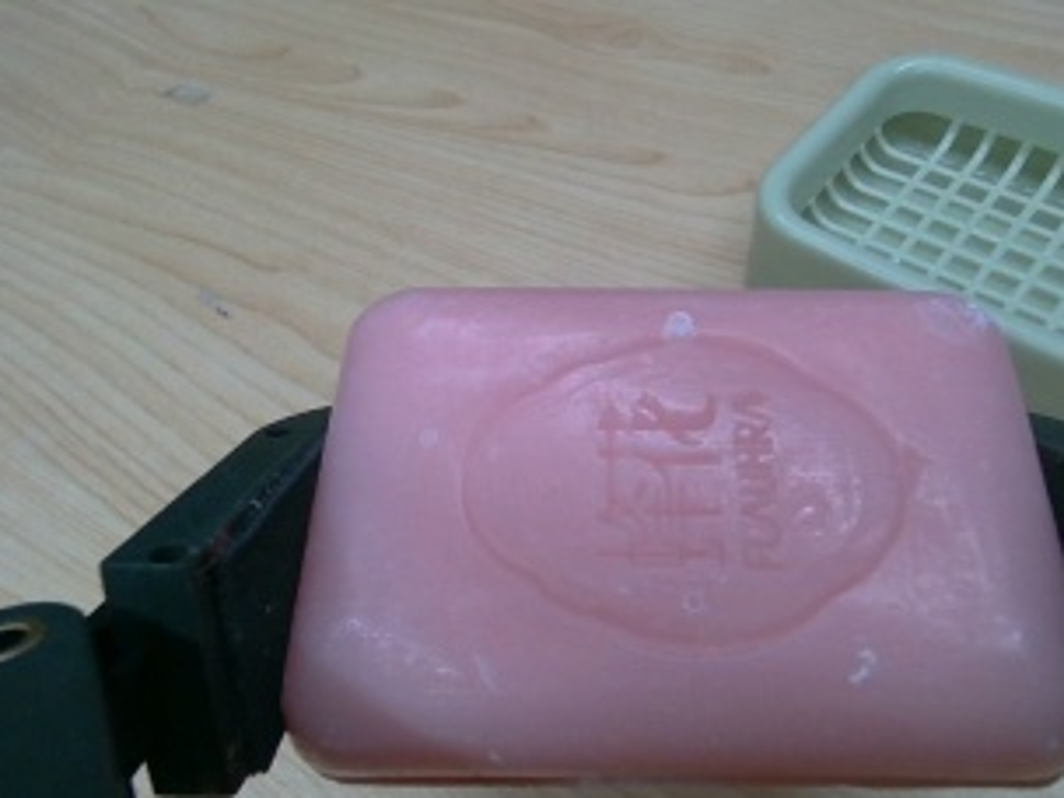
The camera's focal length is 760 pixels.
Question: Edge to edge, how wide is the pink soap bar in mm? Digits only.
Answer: 50

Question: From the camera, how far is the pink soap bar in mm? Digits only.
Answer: 72

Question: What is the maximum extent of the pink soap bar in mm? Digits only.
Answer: 75

